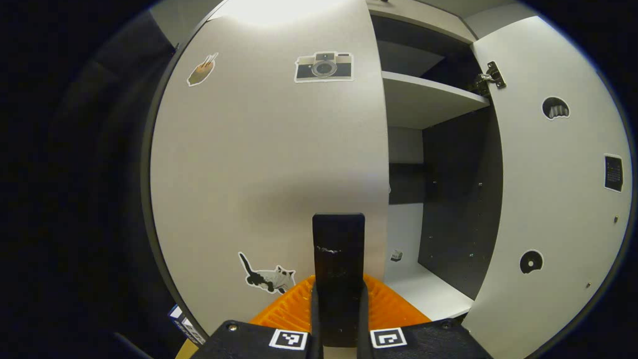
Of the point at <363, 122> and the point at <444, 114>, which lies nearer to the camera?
point at <363, 122>
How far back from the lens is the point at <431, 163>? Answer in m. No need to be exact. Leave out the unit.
0.45
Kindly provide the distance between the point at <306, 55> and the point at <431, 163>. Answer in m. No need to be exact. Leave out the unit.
0.42
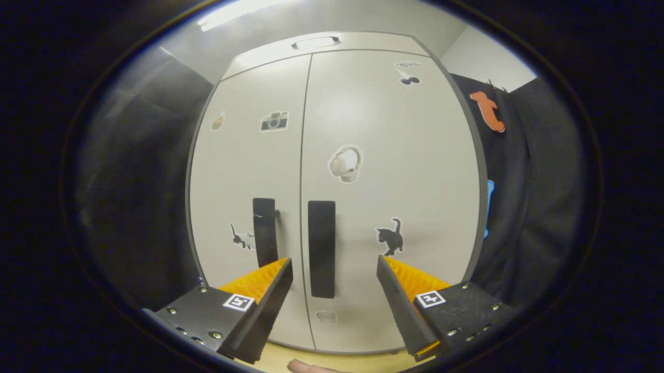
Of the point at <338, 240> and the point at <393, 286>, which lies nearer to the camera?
point at <393, 286>
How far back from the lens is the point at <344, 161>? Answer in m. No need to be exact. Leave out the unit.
0.22
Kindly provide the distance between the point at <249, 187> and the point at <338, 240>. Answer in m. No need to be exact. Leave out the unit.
0.17
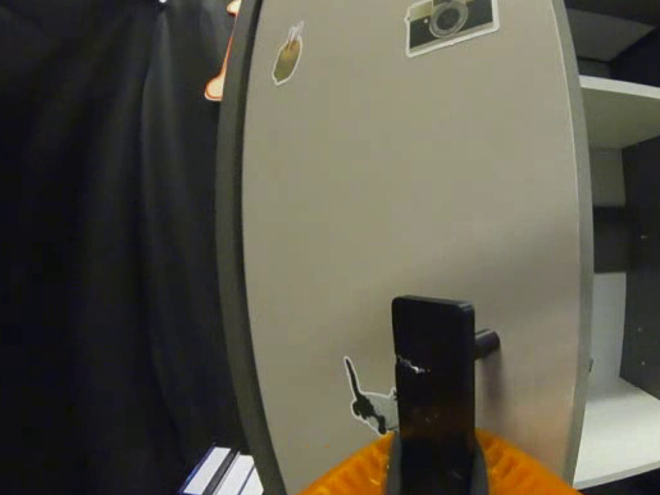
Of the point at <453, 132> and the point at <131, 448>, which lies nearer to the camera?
point at <453, 132>
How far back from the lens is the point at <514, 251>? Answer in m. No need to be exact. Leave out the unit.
0.14
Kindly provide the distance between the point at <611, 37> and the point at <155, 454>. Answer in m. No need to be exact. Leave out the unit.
1.16
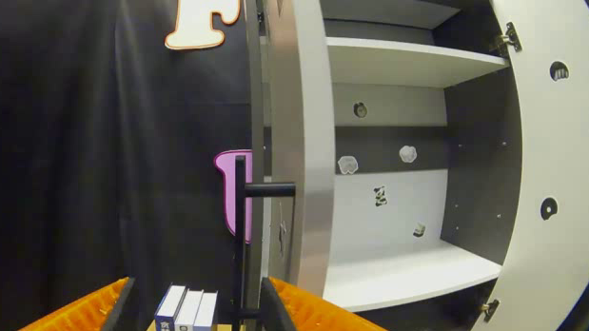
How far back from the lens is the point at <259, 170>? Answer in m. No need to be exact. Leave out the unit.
0.37
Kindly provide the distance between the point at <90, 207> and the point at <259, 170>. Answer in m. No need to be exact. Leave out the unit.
0.53
